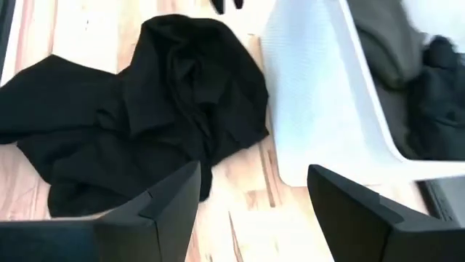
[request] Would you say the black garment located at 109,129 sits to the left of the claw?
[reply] yes
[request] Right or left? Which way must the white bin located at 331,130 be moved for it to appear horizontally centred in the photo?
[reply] left
